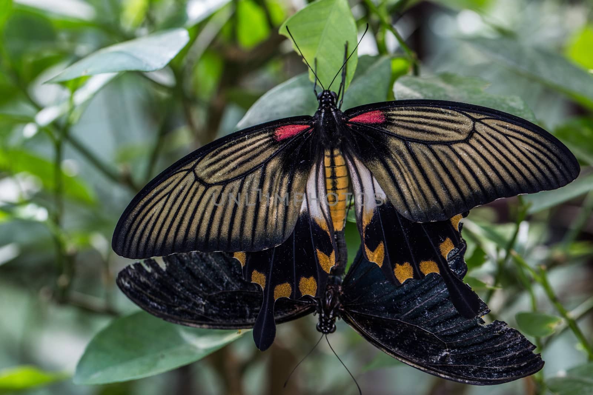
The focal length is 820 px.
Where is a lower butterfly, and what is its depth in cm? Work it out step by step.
Location: (348, 300)
Edges: (120, 273), (541, 359)
Size in pixels = sqrt((541 - 120)^2 + (359 - 273)^2) = 430 px
Actual size ≈ 11.3 cm
Depth = focal length * actual size / size in pixels = 820 * 11.3 / 430 = 21.5 cm
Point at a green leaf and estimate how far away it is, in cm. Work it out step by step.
Location: (145, 348)
Edges: (79, 361), (244, 330)
Size in pixels = sqrt((244 - 79)^2 + (361 - 330)^2) = 168 px
Actual size ≈ 4.8 cm
Depth = focal length * actual size / size in pixels = 820 * 4.8 / 168 = 23.4 cm
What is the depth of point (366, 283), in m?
0.218
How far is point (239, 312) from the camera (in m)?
0.220
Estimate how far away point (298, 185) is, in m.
0.222
